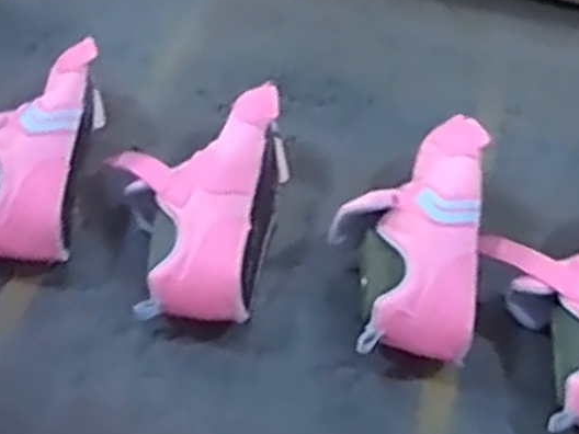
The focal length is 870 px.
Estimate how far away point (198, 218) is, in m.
0.73
